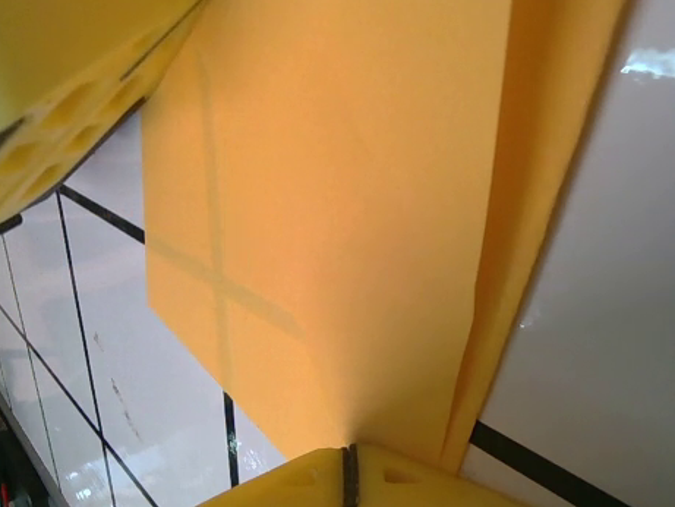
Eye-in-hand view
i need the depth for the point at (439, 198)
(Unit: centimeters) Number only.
6.8

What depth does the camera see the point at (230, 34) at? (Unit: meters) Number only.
0.092

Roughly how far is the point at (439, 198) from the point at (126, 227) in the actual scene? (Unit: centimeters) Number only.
10.3

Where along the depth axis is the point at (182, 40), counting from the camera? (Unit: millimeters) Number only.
100

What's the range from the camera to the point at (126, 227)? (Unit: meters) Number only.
0.147

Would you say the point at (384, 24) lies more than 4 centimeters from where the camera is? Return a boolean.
True

